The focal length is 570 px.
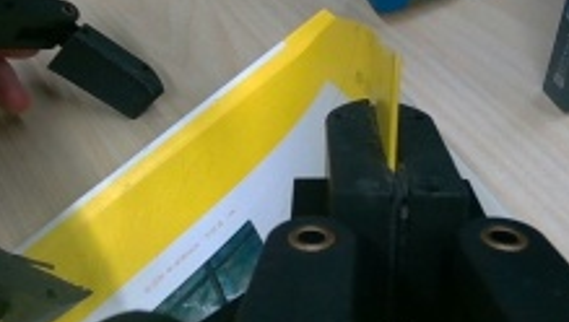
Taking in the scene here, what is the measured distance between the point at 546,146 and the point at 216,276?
13.6 centimetres

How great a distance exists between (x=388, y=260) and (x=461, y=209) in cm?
1.3

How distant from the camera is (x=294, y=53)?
242 millimetres

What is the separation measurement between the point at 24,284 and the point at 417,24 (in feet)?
0.589

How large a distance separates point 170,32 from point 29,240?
0.105 meters

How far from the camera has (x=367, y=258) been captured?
81mm

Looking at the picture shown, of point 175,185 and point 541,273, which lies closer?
point 541,273

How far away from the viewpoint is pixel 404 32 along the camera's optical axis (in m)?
0.244

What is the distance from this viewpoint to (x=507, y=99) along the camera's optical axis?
0.226 m

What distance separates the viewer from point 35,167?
0.242 meters

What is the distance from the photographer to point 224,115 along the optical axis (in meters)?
0.231

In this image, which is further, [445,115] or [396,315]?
[445,115]

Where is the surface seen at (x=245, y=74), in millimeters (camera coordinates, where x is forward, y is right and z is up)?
(241, -16, 37)

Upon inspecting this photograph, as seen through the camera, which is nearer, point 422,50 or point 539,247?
point 539,247

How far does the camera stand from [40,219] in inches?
9.18

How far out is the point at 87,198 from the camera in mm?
225

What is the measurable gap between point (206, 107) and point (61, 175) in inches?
2.58

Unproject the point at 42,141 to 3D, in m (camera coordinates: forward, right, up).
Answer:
(0.247, -0.102, 0.009)

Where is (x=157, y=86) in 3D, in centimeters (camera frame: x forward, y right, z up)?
(23.3, -5.2, 3.1)

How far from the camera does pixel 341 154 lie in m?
0.091

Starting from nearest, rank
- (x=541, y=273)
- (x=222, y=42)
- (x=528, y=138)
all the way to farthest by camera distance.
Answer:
1. (x=541, y=273)
2. (x=528, y=138)
3. (x=222, y=42)

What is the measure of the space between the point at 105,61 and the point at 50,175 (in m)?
0.054

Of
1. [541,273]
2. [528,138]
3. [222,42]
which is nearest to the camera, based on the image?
[541,273]
